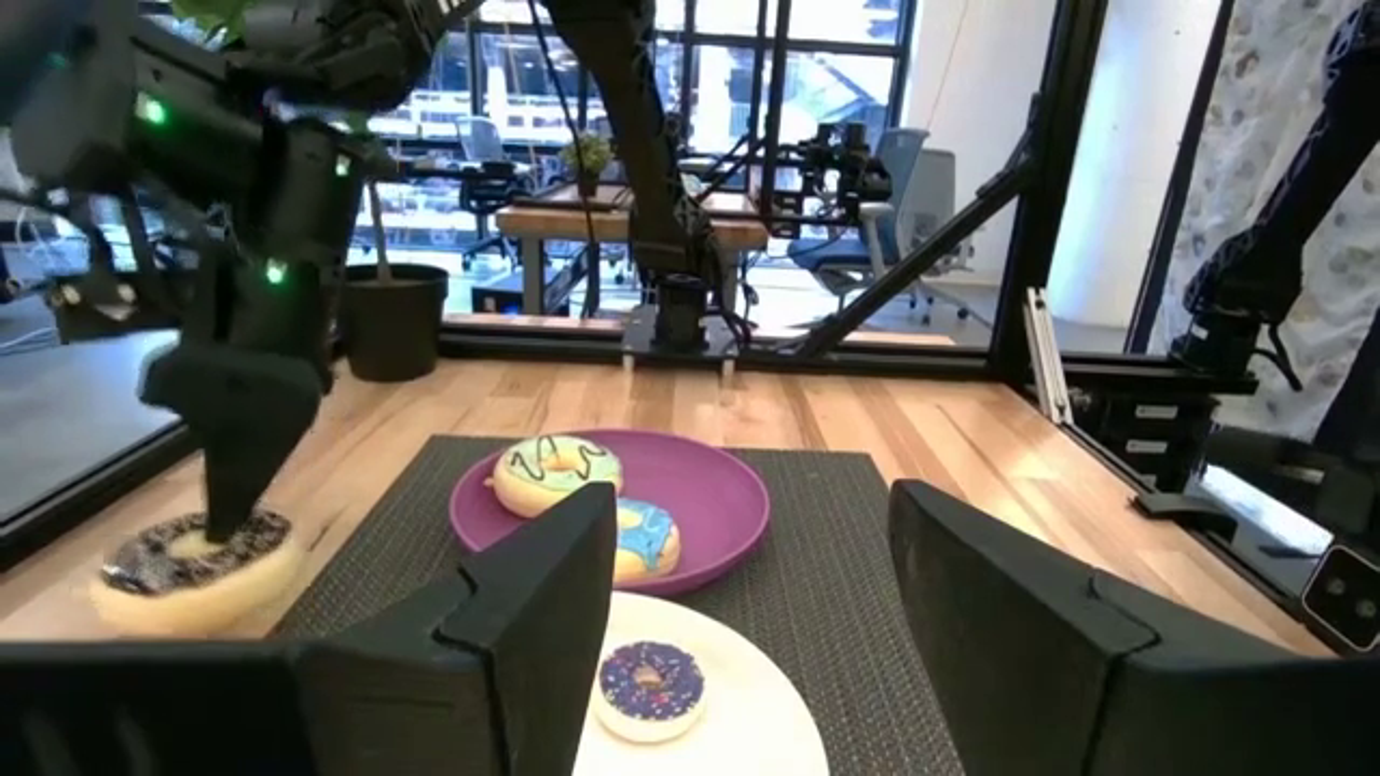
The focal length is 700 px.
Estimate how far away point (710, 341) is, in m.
0.772
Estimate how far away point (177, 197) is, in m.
0.294
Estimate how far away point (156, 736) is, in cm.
3.5
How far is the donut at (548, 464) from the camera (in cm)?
45.5
